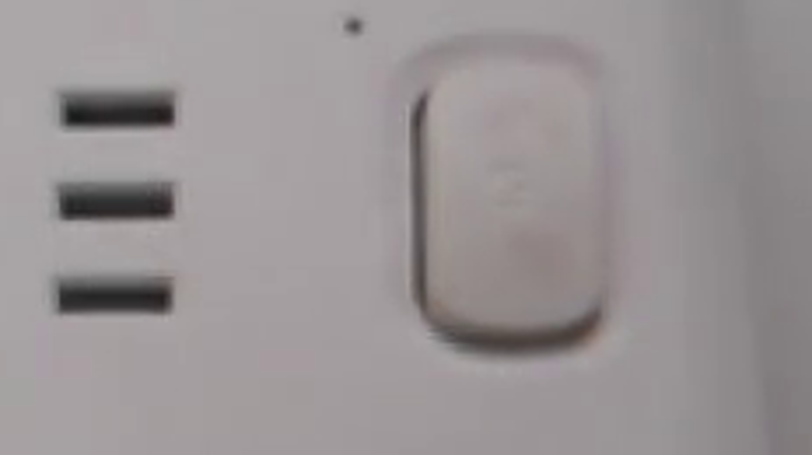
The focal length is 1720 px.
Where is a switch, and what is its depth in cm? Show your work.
Position in the image: (509, 222)
Edge pixels: (514, 57), (514, 344)
Span in pixels = 344 - 57 = 287 px
Real span ~ 1.9 cm
Depth = focal length * real span / span in pixels = 1720 * 1.9 / 287 = 11.4 cm
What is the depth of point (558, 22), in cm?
11.3
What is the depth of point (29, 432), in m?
0.108
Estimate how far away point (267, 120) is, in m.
0.112
